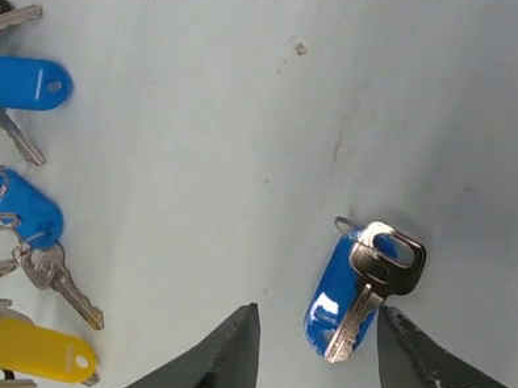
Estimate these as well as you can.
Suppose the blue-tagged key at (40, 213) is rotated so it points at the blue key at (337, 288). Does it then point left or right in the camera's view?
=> Right.
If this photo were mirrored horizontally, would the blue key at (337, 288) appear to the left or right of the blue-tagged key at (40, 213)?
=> Left.
